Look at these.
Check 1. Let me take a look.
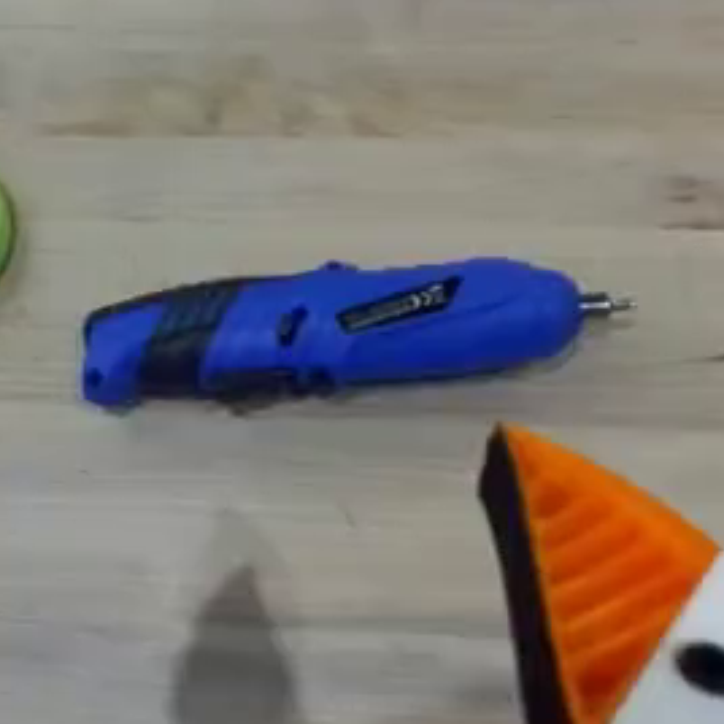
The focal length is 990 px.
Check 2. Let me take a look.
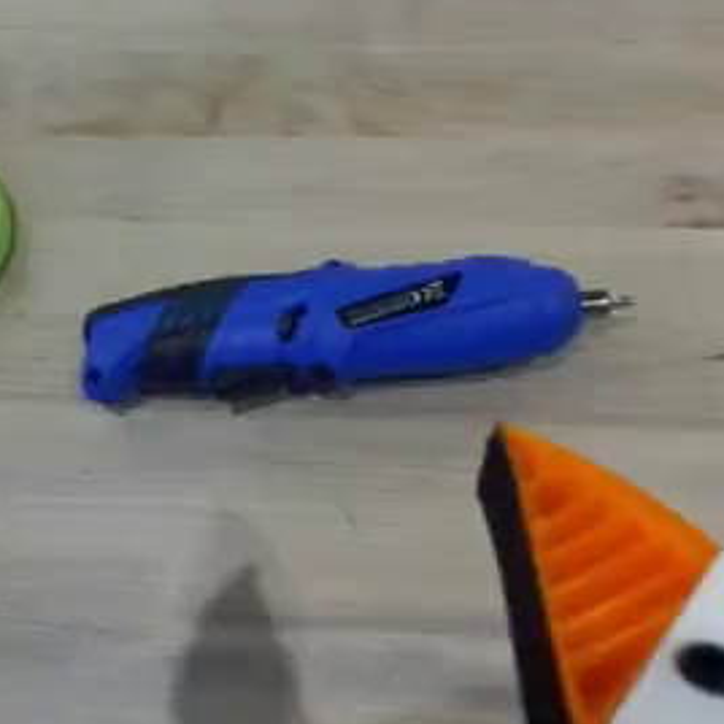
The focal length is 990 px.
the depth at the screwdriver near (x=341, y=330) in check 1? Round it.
39 cm
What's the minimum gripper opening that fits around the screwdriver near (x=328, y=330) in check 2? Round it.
5 cm
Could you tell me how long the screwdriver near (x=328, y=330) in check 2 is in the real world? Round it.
22 cm
